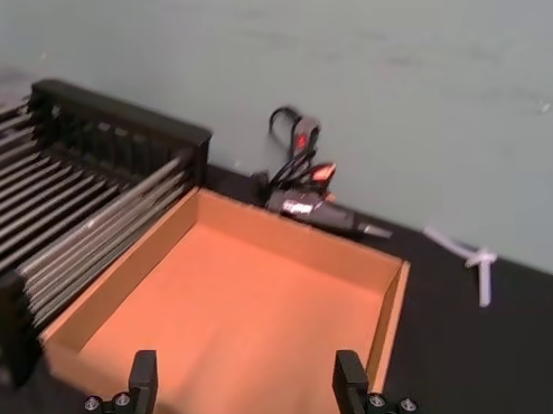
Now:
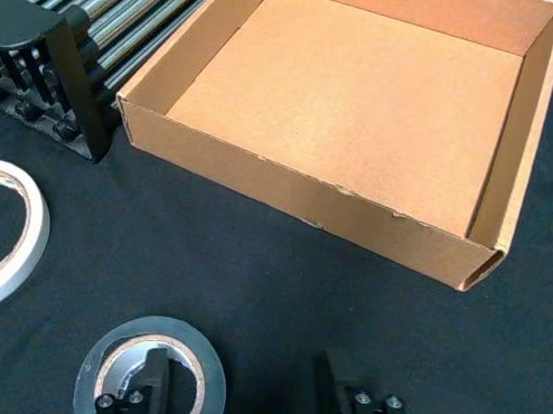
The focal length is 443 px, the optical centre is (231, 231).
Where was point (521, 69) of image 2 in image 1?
[382, 305]
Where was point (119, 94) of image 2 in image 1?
[43, 336]
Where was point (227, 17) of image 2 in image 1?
[149, 256]
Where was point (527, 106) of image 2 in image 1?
[380, 348]
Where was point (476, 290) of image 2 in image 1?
out of view
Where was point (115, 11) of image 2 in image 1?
[50, 267]
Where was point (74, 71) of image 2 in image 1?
[5, 321]
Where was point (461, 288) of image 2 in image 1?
out of view
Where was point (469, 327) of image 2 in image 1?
out of view
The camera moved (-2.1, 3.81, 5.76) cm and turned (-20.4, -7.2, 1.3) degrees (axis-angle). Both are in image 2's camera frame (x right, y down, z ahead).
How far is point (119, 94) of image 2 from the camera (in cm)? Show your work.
Match in image 1: (43, 336)
Lens distortion: small
With the camera's turn undone = (43, 336) rotated by (20.4, 7.2, -1.3) degrees = (110, 178)
Parallax in y = 178 - 94 = 84 px
Pixels from centre = 178 - 231 = -53 px
Depth = (focal length × move down - pixels from centre × move ahead) / parallax = (443 × 3.81 - (-53) × 5.76) / 84 = (1687.83 - (-305.28)) / 84 = 1993.11 / 84 = 23.7 cm
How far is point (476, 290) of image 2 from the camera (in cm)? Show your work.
Match in image 1: out of view, so can't triangulate
Depth by eye ≈ 21.3 cm
